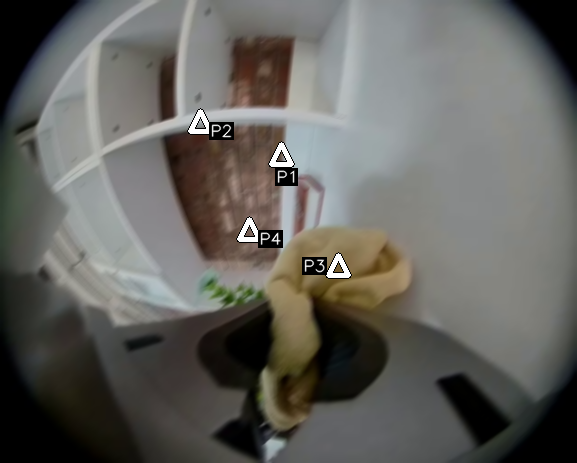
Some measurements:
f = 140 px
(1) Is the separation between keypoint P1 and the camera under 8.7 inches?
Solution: No
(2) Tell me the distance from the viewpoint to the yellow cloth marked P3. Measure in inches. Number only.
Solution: 3.3
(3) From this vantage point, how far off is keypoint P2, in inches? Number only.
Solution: 6.3
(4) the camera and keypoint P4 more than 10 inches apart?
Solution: Yes
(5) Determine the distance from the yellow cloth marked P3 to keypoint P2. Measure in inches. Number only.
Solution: 10.6
